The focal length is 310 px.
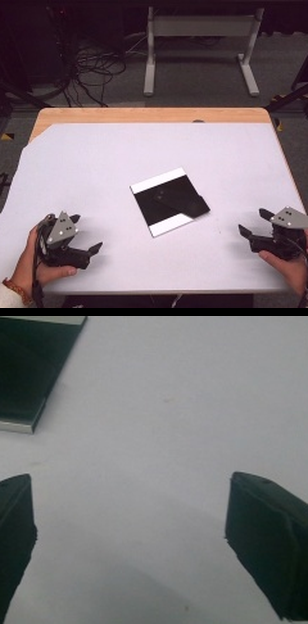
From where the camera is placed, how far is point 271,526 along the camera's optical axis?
3.14 inches

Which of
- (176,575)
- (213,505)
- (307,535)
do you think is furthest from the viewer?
(213,505)

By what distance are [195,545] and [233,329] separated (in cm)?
22.2

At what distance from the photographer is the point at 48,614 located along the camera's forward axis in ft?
0.37

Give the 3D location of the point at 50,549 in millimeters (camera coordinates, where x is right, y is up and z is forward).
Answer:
(-46, -35, 130)

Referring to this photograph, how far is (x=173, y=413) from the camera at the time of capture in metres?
0.20

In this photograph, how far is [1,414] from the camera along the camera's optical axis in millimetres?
174

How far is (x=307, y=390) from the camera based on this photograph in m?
0.24

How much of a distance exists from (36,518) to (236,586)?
9.3cm

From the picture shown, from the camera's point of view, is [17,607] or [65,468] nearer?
[17,607]

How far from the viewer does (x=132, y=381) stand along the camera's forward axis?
22.0 centimetres

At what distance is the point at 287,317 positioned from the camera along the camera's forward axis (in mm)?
317

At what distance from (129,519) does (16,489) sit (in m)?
0.07

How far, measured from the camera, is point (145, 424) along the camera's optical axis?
19.3 centimetres

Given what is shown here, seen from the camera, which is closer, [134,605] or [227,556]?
[134,605]

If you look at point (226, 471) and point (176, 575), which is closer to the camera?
point (176, 575)

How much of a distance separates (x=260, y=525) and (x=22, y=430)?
142 millimetres

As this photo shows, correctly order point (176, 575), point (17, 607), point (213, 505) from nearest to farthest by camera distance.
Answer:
point (17, 607), point (176, 575), point (213, 505)

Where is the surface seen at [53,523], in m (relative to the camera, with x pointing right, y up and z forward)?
(-0.047, -0.025, 0.139)

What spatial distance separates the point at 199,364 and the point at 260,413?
62 mm

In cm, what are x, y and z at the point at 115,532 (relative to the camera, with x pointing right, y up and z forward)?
(-1.8, -2.9, 14.2)

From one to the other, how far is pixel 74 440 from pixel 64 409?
0.03 metres

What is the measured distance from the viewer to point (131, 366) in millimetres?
232
